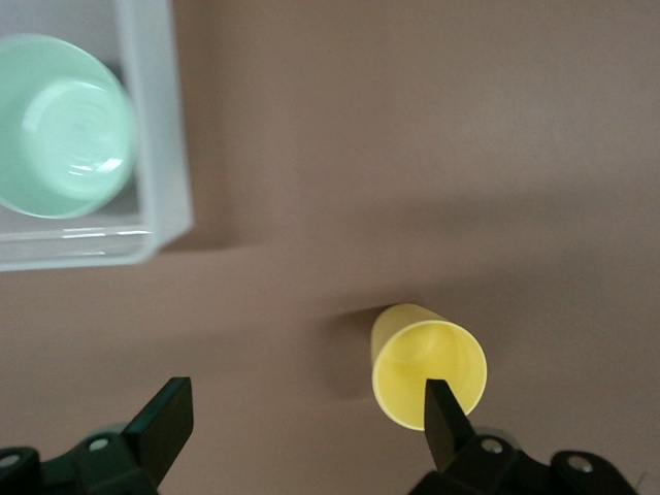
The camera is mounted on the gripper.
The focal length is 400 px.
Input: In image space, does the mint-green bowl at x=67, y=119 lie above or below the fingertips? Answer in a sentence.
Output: The mint-green bowl at x=67, y=119 appears above the fingertips in the 2D image.
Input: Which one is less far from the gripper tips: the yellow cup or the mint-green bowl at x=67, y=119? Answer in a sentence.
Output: The closer one is the yellow cup.
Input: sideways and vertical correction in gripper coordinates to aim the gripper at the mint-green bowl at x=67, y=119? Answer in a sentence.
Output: Move 198 mm left and 153 mm up.
